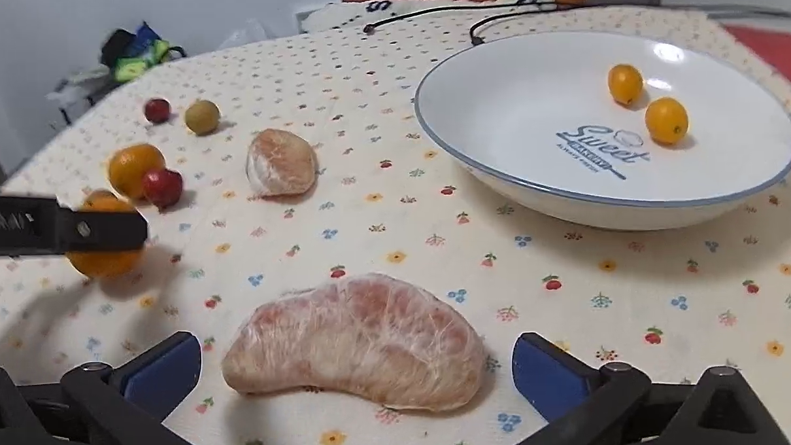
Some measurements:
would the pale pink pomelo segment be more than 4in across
no
